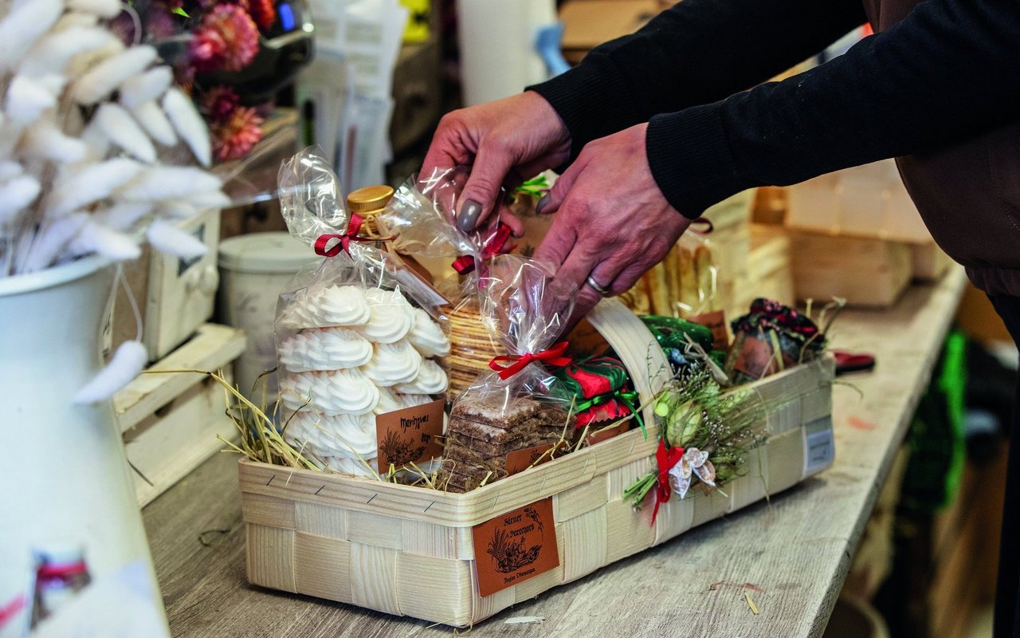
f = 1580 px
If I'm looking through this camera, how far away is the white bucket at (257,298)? Depth: 149.9 cm.
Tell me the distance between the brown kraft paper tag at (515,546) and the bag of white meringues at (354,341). Approximately 18.1 cm.
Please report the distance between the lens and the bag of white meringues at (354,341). Maybe 110.5 cm.
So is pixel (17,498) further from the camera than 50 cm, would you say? Yes
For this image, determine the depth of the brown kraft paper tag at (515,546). About 108.5 cm from the camera.
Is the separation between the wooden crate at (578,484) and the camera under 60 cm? No
